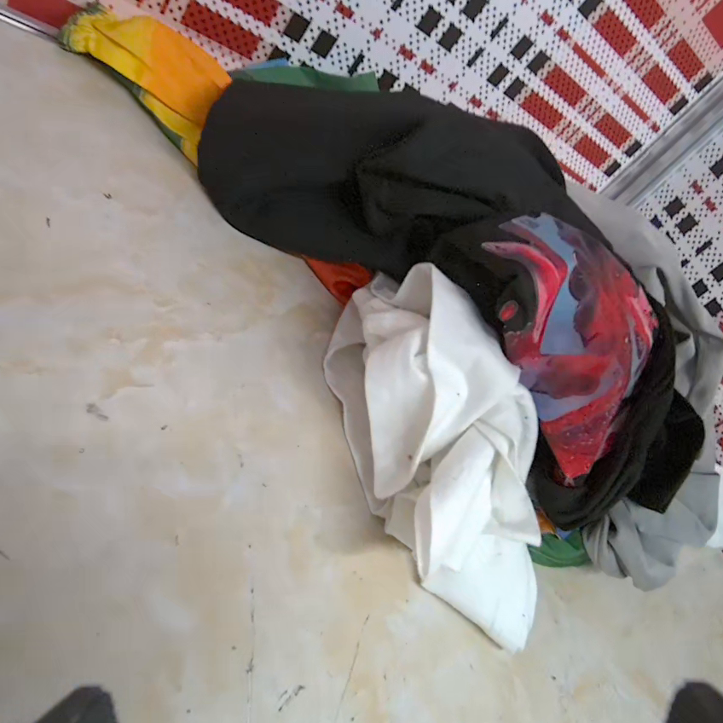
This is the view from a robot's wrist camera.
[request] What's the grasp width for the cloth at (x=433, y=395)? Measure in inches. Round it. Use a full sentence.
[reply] For the cloth at (x=433, y=395), the width is 4 in.
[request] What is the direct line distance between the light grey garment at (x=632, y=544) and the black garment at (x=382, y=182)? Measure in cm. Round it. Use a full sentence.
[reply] In the real scene, the light grey garment at (x=632, y=544) and the black garment at (x=382, y=182) are separated by 29 cm, point to point.
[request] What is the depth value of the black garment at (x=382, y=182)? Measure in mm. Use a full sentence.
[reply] The depth of the black garment at (x=382, y=182) is 366 mm.
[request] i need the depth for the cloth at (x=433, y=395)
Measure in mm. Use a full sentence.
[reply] Looking through the camera, the cloth at (x=433, y=395) is about 312 mm away.
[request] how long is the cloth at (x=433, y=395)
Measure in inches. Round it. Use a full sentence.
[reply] End to end, the cloth at (x=433, y=395) spans about 9 in.
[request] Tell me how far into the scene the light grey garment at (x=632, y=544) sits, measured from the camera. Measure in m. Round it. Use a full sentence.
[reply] The estimated depth of the light grey garment at (x=632, y=544) from the camera is 0.41 m.
